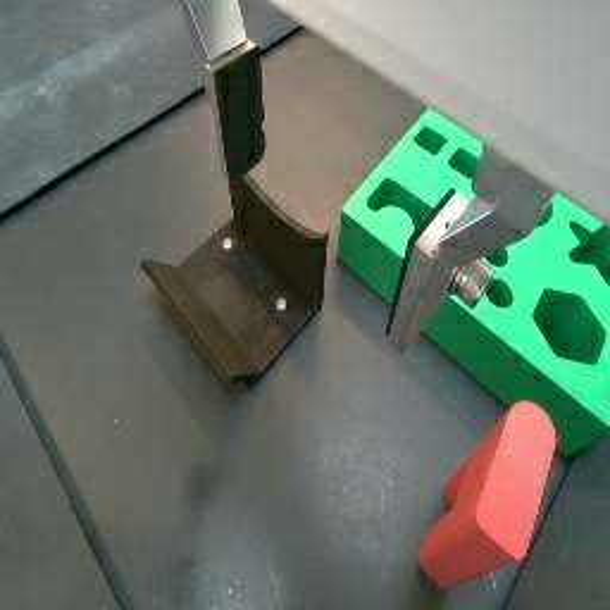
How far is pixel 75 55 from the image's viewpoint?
0.413 meters

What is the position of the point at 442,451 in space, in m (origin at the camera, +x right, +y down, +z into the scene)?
(0.112, 0.085, 0.287)

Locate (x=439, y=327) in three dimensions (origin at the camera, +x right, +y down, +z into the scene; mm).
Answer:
(120, 14, 314)

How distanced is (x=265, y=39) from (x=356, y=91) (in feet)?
0.482

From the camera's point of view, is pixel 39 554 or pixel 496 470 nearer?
pixel 496 470

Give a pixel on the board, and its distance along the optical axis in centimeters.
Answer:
[511, 346], 27.1 centimeters

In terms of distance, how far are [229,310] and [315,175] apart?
166 millimetres

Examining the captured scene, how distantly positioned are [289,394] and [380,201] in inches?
6.55

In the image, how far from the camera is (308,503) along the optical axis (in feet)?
0.885

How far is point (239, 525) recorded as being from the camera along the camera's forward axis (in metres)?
0.263

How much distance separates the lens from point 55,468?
0.913 feet

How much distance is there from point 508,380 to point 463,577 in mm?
125

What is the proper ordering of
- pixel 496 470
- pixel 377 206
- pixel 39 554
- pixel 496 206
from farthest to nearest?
pixel 377 206 > pixel 39 554 > pixel 496 470 > pixel 496 206

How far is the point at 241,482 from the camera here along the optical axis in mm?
275

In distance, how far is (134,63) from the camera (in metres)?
0.443

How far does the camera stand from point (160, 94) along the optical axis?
45.8cm

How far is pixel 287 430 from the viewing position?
293 mm
